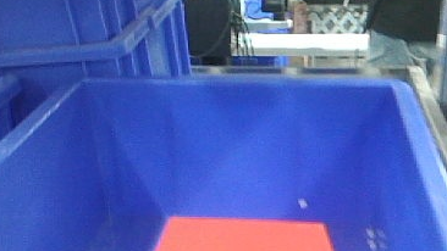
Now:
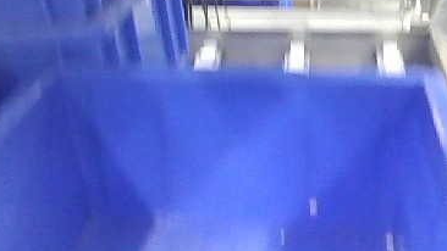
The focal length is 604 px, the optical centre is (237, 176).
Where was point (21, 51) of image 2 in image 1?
[51, 67]
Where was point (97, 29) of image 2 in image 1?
[117, 48]
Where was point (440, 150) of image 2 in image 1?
[404, 134]
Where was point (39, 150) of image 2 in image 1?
[66, 146]
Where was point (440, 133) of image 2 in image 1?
[404, 121]
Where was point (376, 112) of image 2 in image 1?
[355, 116]
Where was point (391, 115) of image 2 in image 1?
[367, 118]
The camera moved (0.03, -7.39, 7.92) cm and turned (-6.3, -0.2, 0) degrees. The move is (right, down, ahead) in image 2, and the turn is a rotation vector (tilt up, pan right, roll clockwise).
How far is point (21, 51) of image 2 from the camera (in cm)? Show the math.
Match in image 1: (51, 67)
Lens distortion: small
Corrected for the turn = (51, 67) rotated by (6.3, 0.2, 0) degrees = (48, -3)
Shift in y = -3 - 51 = -54 px
Pixels from centre = -3 - 176 = -179 px
Depth = (focal length × move down - pixels from centre × move ahead) / shift = (604 × (-7.39) - (-179) × 7.92) / (-54) = (-4463.56 - (-1417.68)) / (-54) = -3045.88 / (-54) = 56.4 cm
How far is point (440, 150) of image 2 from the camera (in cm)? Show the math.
Match in image 1: (404, 134)
Lens distortion: small
Corrected for the turn = (404, 134) rotated by (6.3, 0.2, 0) degrees = (409, 66)
Shift in y = 66 - 150 = -84 px
Pixels from centre = 66 - 176 = -110 px
Depth = (focal length × move down - pixels from centre × move ahead) / shift = (604 × (-7.39) - (-110) × 7.92) / (-84) = (-4463.56 - (-871.2)) / (-84) = -3592.36 / (-84) = 42.8 cm
